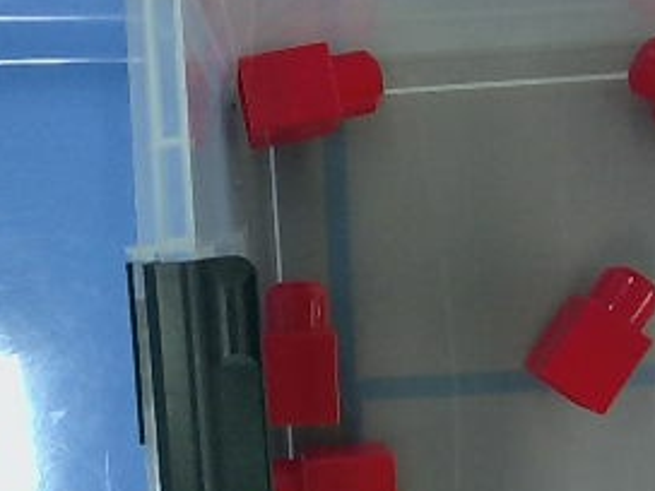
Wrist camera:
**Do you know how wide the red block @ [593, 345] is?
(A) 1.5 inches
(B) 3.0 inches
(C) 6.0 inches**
A

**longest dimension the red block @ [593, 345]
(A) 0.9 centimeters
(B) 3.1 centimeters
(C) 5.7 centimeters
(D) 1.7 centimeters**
C

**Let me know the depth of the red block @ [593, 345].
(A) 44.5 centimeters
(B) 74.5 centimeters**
A

